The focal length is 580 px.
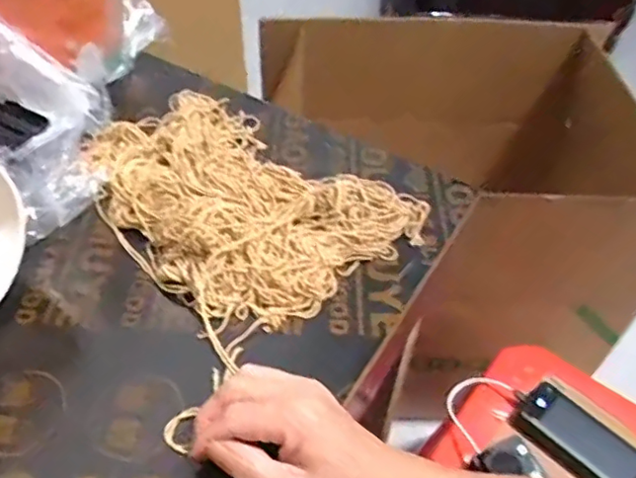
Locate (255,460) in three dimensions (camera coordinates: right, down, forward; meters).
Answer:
(-0.037, 0.132, 0.344)

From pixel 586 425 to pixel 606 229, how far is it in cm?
27.9

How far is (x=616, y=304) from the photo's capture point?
969 millimetres

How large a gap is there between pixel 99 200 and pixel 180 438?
25.0cm

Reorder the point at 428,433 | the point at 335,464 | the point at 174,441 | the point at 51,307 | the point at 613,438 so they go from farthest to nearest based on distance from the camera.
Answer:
the point at 428,433, the point at 613,438, the point at 51,307, the point at 174,441, the point at 335,464

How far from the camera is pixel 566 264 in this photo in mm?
910

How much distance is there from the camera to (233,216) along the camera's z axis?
1.610 feet

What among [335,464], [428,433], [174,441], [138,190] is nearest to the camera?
[335,464]

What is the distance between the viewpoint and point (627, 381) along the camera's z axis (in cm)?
106.6

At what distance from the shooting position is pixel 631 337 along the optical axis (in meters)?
1.02

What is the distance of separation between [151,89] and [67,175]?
0.32 metres

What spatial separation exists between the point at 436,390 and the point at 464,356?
118 mm

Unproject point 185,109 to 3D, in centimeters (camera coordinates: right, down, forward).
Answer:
(-13.7, -13.4, 59.2)

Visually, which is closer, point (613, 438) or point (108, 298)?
point (108, 298)

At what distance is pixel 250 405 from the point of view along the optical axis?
35.3 centimetres

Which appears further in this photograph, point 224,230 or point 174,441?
point 224,230

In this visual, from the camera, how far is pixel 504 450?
0.71 metres

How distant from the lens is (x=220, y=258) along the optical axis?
46.5 cm

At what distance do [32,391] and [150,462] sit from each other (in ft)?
0.36

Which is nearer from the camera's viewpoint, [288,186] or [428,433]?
[288,186]

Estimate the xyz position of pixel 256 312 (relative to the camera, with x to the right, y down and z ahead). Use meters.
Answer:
(-0.050, 0.059, 0.462)

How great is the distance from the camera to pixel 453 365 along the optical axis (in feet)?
3.59

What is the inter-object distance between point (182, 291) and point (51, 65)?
29.8cm
